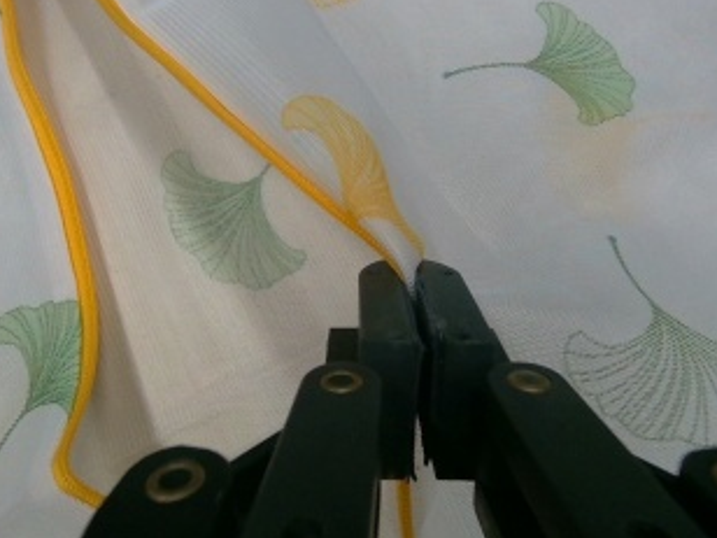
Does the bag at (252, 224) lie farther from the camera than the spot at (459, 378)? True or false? true
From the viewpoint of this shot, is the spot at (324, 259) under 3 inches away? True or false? false
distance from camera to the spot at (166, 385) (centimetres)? 14.7 centimetres
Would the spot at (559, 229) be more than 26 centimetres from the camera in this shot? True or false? false
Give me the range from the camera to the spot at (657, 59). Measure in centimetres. 18.1 centimetres
